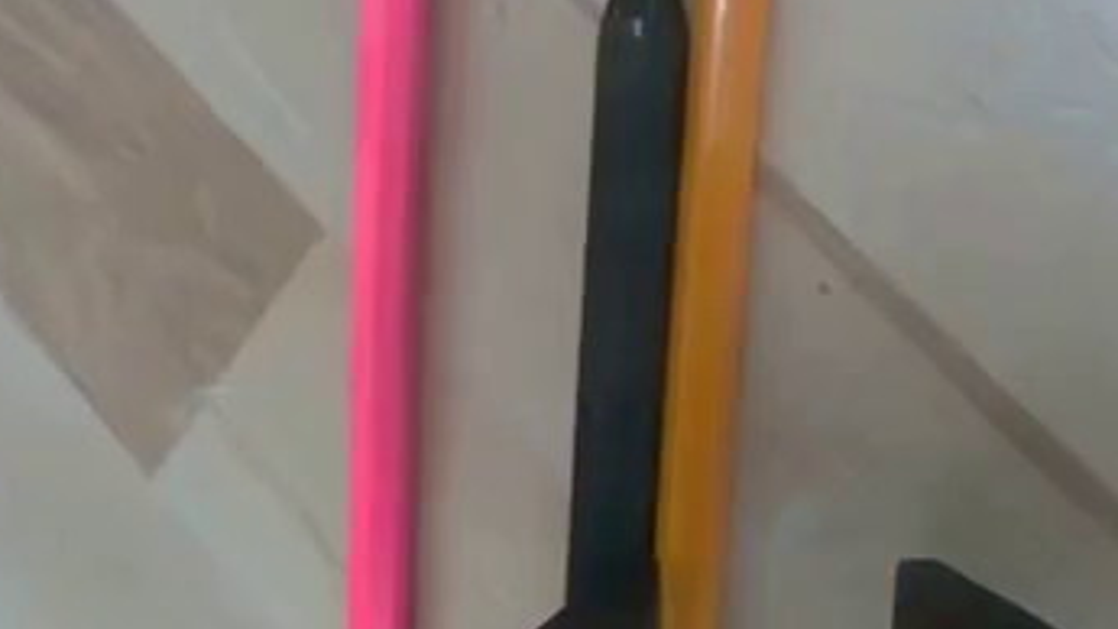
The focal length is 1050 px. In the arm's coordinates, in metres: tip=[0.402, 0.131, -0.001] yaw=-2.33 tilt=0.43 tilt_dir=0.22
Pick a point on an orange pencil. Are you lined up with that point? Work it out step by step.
Orange pencil: at (717, 316)
Going straight down, the gripper lands at: (804, 571)
Error right in the image ≈ -0.010 m
Error up in the image ≈ 0.029 m
Image right, in the arm's axes = (cos(yaw), sin(yaw)) = (cos(-2.33), sin(-2.33)) = (-0.688, -0.725)
Image up, in the arm's axes = (-sin(yaw), cos(yaw)) = (0.725, -0.688)
Move = error right × image right + error up × image up = -0.010 × (-0.688, -0.725) + 0.029 × (0.725, -0.688) = (0.028, -0.013) m
Goal = tip + move = (0.402, 0.131) + (0.028, -0.013) = (0.430, 0.118) m
Length of the move = √(0.028² + (-0.013)²) = 0.031 m
Lined up (within 0.02 m)? 0.031 ≥ 0.02, so no
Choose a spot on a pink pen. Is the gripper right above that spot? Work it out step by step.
Pink pen: at (393, 283)
Going straight down, the gripper lands at: (804, 571)
Error right in the image ≈ -0.051 m
Error up in the image ≈ 0.032 m
Image right, in the arm's axes = (cos(yaw), sin(yaw)) = (cos(-2.33), sin(-2.33)) = (-0.688, -0.725)
Image up, in the arm's axes = (-sin(yaw), cos(yaw)) = (0.725, -0.688)
Move = error right × image right + error up × image up = -0.051 × (-0.688, -0.725) + 0.032 × (0.725, -0.688) = (0.058, 0.015) m
Goal = tip + move = (0.402, 0.131) + (0.058, 0.015) = (0.460, 0.146) m
Length of the move = √(0.058² + 0.015²) = 0.060 m
Lined up (within 0.02 m)? 0.060 ≥ 0.02, so no
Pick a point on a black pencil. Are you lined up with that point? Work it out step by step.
Black pencil: at (633, 251)
Going straight down, the gripper lands at: (804, 571)
Error right in the image ≈ -0.019 m
Error up in the image ≈ 0.036 m
Image right, in the arm's axes = (cos(yaw), sin(yaw)) = (cos(-2.33), sin(-2.33)) = (-0.688, -0.725)
Image up, in the arm's axes = (-sin(yaw), cos(yaw)) = (0.725, -0.688)
Move = error right × image right + error up × image up = -0.019 × (-0.688, -0.725) + 0.036 × (0.725, -0.688) = (0.039, -0.011) m
Goal = tip + move = (0.402, 0.131) + (0.039, -0.011) = (0.441, 0.120) m
Length of the move = √(0.039² + (-0.011)²) = 0.041 m
Lined up (within 0.02 m)? 0.041 ≥ 0.02, so no
